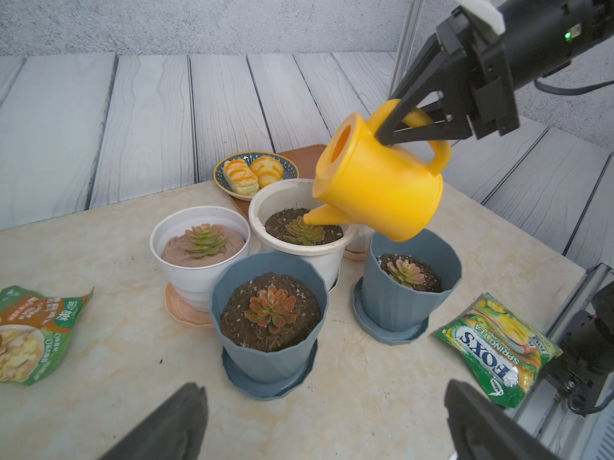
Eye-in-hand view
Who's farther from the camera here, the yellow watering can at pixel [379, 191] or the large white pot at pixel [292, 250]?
The large white pot.
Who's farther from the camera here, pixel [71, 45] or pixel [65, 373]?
Pixel [71, 45].
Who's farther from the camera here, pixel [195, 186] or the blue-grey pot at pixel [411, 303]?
Pixel [195, 186].
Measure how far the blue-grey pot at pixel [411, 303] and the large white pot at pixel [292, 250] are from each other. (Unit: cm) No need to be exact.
17cm.
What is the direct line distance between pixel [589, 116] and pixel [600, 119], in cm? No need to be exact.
2cm.
